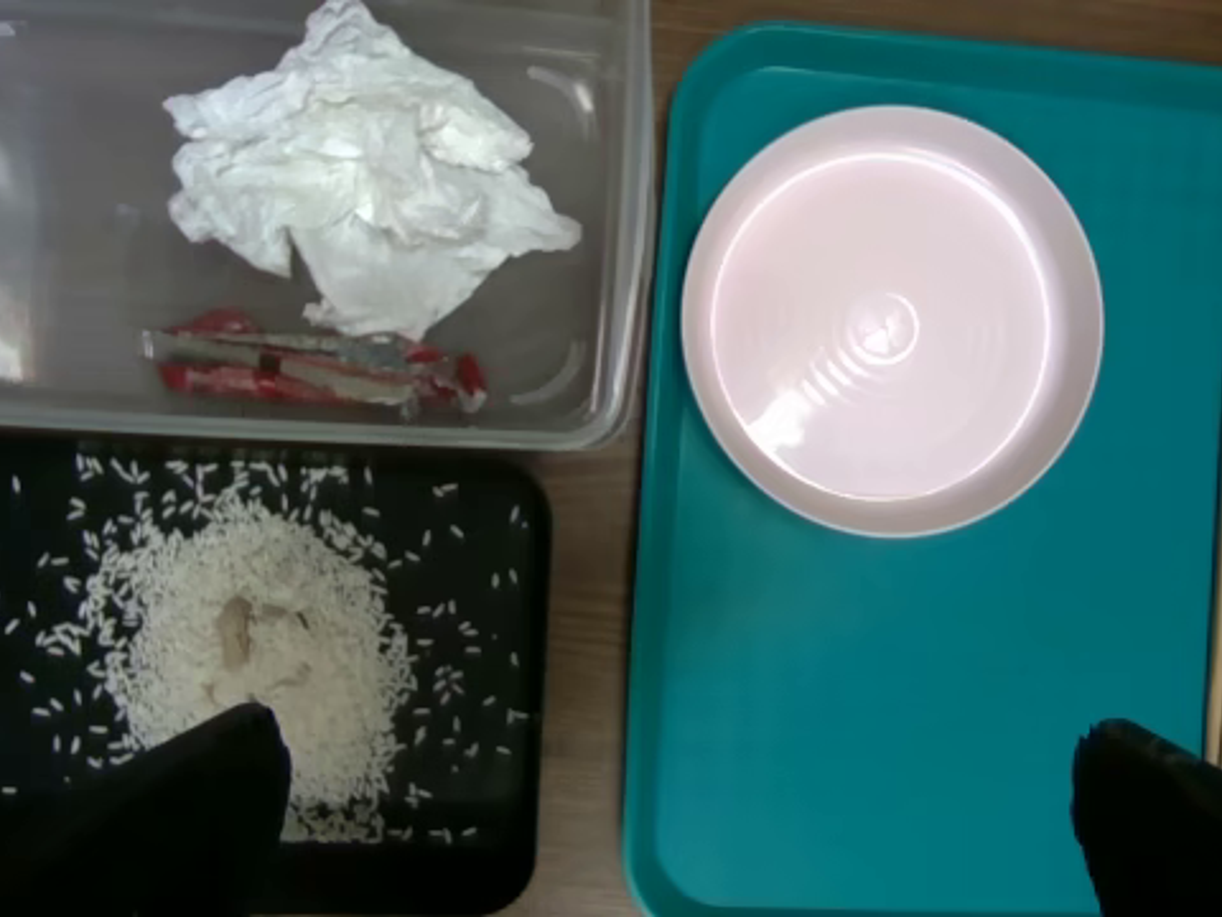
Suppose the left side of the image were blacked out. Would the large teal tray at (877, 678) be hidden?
No
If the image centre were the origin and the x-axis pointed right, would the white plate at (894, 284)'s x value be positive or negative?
Positive
